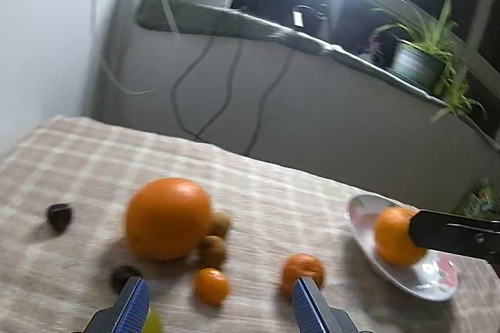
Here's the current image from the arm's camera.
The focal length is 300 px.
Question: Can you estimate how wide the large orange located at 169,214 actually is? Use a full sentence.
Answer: The width of the large orange located at 169,214 is 67 mm.

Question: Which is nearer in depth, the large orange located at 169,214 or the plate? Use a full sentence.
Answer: When the large orange located at 169,214 and the plate are compared by distance to the camera, the closer is the large orange.

